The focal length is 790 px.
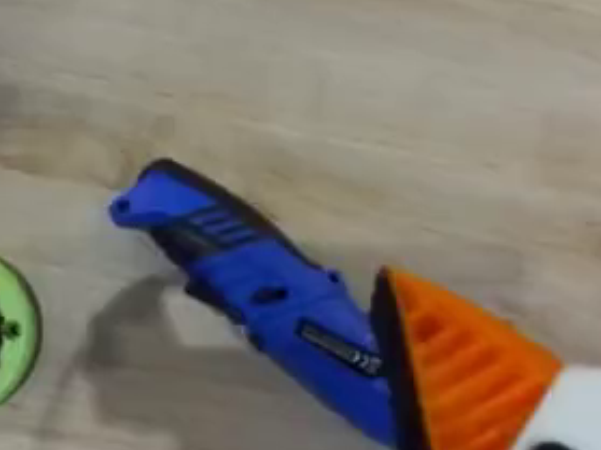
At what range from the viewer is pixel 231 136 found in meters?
0.428

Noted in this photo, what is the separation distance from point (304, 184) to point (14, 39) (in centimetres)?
17.7

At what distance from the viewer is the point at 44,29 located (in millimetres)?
418

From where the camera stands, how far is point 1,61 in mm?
412

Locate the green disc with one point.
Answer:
(16, 354)

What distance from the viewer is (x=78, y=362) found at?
1.316ft

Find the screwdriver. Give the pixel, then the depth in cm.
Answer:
[263,298], 36.6 cm

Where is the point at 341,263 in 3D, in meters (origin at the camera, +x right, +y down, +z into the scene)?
(0.021, 0.021, 0.430)

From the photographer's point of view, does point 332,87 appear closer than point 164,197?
No

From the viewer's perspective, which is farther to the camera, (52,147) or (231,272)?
(52,147)

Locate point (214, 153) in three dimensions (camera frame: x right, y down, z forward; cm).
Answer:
(-4.7, -3.8, 42.5)

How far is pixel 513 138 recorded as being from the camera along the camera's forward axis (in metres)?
0.453

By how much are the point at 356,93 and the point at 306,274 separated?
0.399 ft

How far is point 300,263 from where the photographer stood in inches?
14.63

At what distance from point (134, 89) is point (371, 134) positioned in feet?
0.428

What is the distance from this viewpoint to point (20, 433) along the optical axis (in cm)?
39.2

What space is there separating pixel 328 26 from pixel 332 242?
118mm

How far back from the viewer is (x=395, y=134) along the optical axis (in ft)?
1.453

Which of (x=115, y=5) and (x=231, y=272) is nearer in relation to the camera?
(x=231, y=272)
